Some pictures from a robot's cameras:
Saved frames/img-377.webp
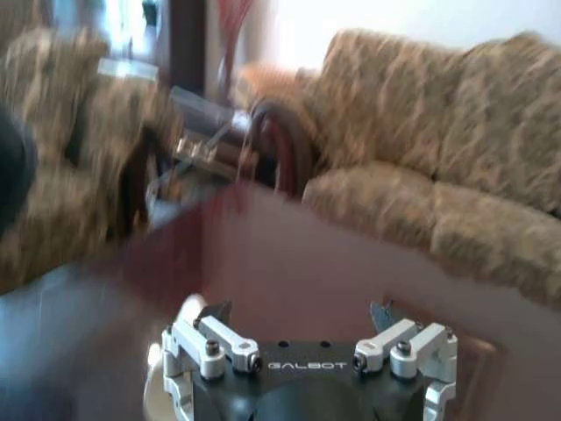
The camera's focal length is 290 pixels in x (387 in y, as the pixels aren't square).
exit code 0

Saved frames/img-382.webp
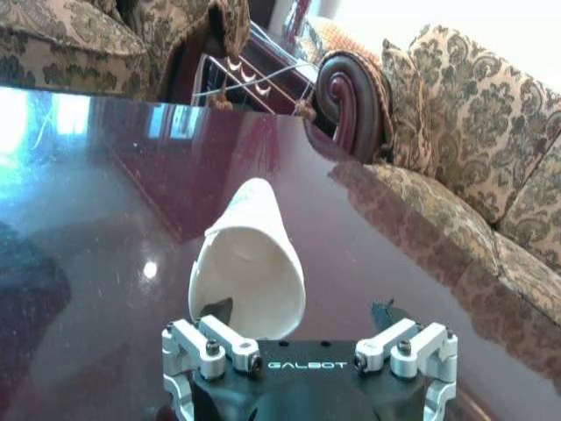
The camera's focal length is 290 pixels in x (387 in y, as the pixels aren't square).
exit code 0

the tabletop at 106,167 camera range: 0.274m
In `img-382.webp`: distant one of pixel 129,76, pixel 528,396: pixel 129,76
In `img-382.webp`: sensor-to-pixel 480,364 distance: 0.339m
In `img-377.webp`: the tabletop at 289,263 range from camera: 0.606m
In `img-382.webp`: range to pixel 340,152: 0.716m
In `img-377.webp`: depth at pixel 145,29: 2.178m
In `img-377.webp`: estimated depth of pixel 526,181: 1.401m
